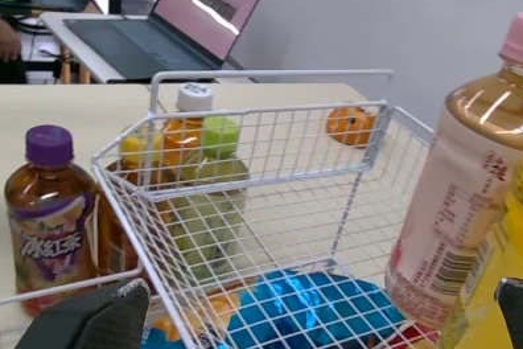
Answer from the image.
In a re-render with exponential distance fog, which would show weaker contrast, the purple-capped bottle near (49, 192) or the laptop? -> the laptop
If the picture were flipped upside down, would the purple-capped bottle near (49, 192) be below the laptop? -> no
